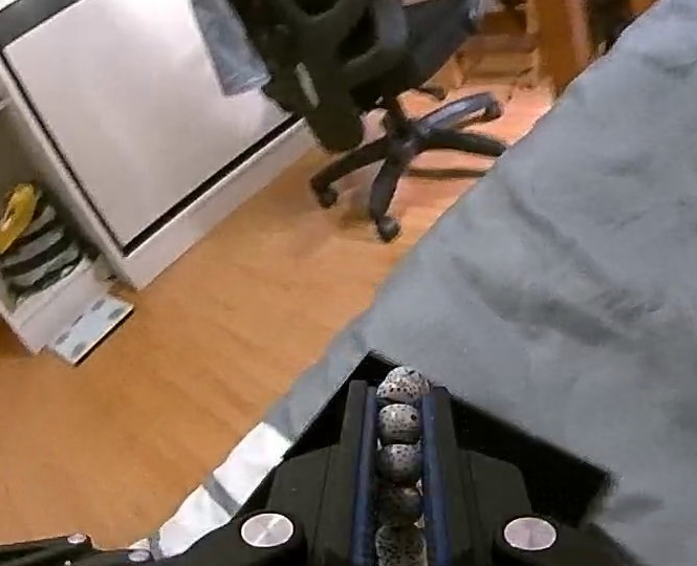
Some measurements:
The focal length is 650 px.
**Estimate the camera's range to the spot at (x=442, y=159). Use m. Leave out the unit.**
1.78

**If you measured from the camera, how much farther would the spot at (x=504, y=88) be than the spot at (x=373, y=316) in m? Leave out the unit.**
1.61

**Is the distance from the camera to the spot at (x=394, y=197) smaller than the distance from the camera to the spot at (x=199, y=520)?**
no

